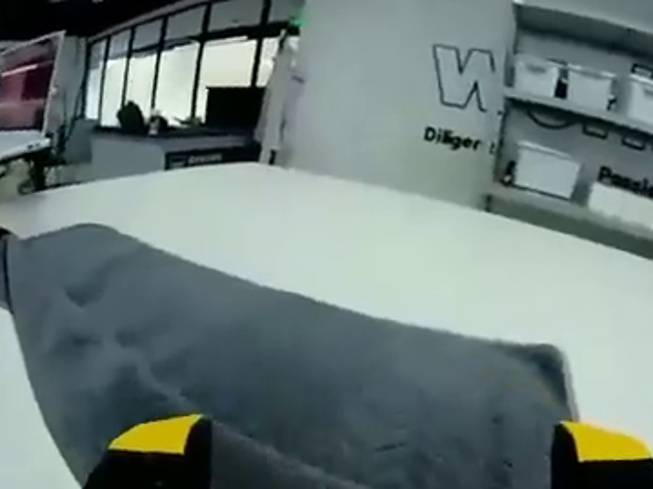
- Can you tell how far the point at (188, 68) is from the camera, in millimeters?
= 4600
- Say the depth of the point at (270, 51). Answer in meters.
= 3.864
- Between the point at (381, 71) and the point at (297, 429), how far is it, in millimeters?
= 2912
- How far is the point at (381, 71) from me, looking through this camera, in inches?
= 107.3
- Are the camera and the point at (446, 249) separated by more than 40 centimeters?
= yes
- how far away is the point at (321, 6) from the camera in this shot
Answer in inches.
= 107.5
